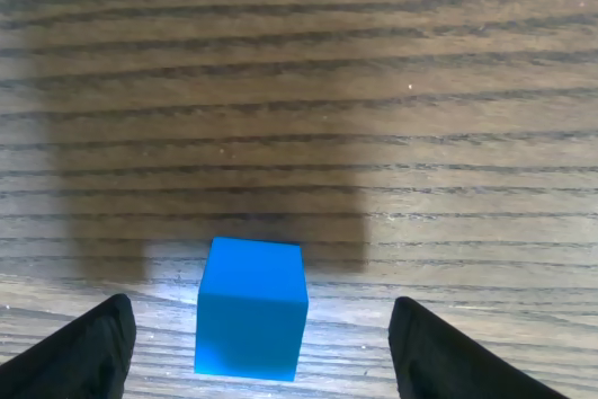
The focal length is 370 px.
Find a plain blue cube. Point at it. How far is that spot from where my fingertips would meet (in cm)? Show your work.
Where the fingertips would meet: at (262, 315), depth: about 9.9 cm
Plain blue cube: at (252, 311), depth: about 8.9 cm
Ahead = object depth - fingertip depth = 8.9 - 9.9 = -1.0 cm
Right of the fingertips: about -0.2 cm
Down from the fingertips: about -0.4 cm
Distance = sqrt(ahead^2 + right^2 + down^2) = sqrt((-1.0)^2 + (-0.2)^2 + (-0.4)^2) = 1.1 cm
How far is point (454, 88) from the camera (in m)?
0.10
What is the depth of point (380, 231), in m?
0.11
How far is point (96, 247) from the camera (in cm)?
11.3
